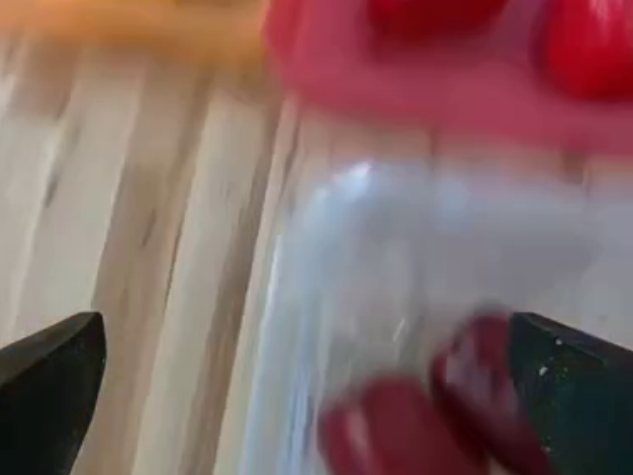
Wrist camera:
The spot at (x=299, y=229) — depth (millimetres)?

around 312 millimetres

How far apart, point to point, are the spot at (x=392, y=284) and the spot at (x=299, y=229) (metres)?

around 0.060 metres

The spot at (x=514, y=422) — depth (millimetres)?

around 232 millimetres

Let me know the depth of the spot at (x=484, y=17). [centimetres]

around 30.1 centimetres

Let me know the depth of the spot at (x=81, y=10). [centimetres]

around 28.8 centimetres

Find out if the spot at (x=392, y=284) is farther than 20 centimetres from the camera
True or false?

true

